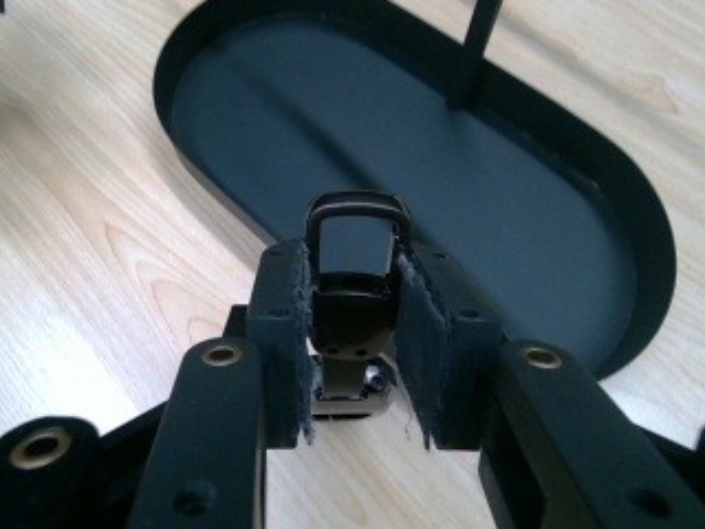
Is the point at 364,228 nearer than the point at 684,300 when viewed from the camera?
Yes

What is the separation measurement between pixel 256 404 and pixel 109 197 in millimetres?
246

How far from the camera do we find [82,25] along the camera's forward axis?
1.027 feet

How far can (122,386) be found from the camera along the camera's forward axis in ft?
0.733

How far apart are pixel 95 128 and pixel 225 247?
119mm

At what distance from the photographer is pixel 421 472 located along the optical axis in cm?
21.6

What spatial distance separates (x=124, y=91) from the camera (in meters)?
0.293

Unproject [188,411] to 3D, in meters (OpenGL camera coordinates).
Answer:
(-0.021, -0.019, -0.059)

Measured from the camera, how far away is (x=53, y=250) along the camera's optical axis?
9.85 inches

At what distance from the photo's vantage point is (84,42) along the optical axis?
30.7 cm

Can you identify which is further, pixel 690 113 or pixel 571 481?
pixel 690 113

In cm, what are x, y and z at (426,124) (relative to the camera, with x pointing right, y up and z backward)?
(4.3, 8.2, -28.5)

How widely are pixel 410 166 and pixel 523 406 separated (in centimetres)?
22.2

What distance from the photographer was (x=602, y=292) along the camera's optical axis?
0.249m

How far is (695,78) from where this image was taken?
0.309 m

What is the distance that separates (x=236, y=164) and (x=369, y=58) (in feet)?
0.358

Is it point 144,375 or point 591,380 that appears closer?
point 591,380

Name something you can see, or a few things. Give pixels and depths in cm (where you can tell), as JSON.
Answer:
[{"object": "watch", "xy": [351, 289]}, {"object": "tray", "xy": [620, 208], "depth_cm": 26.0}]
